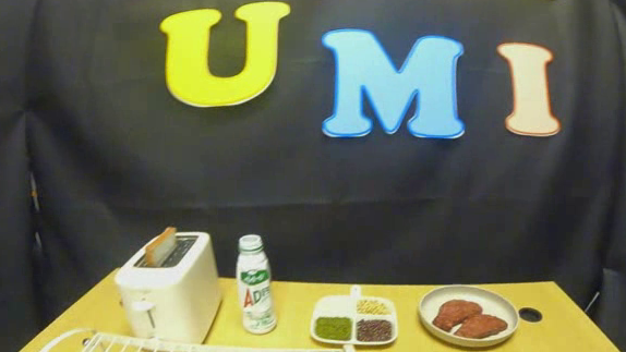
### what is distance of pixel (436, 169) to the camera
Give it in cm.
82.2 centimetres

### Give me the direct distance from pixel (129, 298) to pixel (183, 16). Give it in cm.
75.7 centimetres

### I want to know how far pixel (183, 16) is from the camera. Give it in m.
0.790 metres

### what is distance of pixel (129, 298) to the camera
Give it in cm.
44.8 centimetres

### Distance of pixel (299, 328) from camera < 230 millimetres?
No

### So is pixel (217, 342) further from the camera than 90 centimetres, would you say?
No

